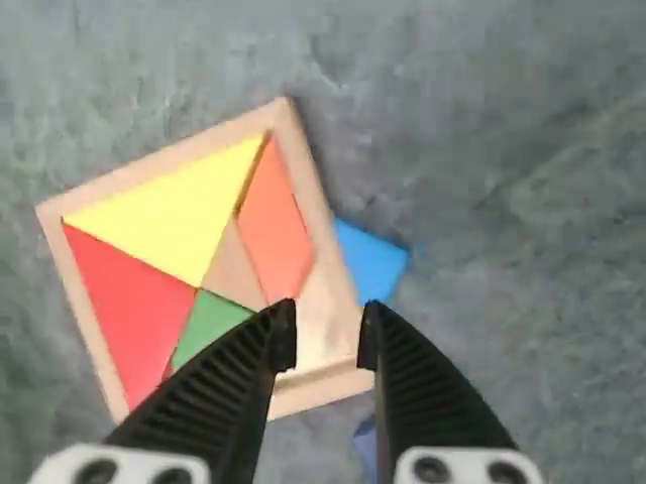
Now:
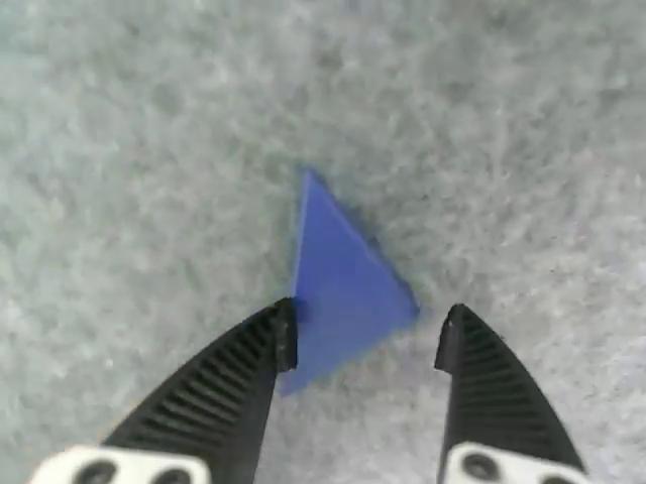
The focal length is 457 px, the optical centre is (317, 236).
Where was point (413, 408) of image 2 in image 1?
out of view
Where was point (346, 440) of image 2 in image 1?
out of view
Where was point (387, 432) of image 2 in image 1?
out of view
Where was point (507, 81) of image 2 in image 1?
out of view
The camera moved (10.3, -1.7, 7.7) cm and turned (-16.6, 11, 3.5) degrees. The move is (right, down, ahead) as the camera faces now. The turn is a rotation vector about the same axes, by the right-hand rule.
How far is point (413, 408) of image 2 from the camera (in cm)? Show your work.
Match in image 1: out of view, so can't triangulate
Depth by eye: about 14.4 cm
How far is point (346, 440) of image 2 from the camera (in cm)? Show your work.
Match in image 1: out of view, so can't triangulate
Depth by eye: about 14.9 cm
